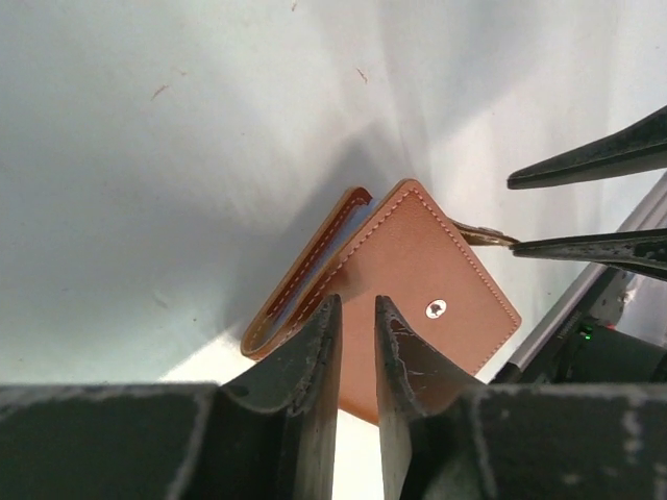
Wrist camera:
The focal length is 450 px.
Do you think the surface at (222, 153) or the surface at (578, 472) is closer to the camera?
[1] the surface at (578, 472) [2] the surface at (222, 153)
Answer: 1
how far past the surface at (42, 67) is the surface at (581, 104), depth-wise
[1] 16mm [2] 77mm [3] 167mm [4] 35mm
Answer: 3
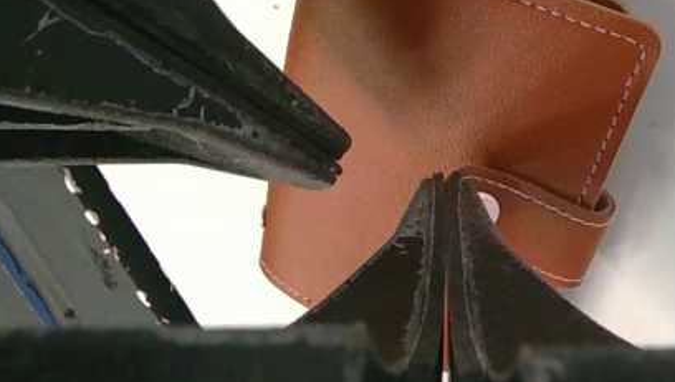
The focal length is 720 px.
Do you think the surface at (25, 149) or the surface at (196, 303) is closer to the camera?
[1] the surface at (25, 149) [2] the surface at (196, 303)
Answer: 1
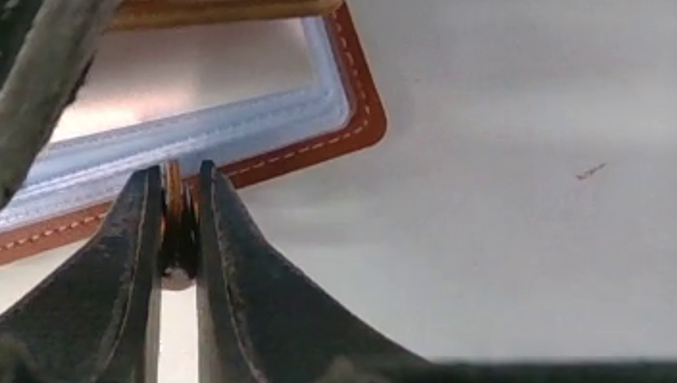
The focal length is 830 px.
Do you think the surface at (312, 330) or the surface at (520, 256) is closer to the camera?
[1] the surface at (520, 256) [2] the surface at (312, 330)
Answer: 2
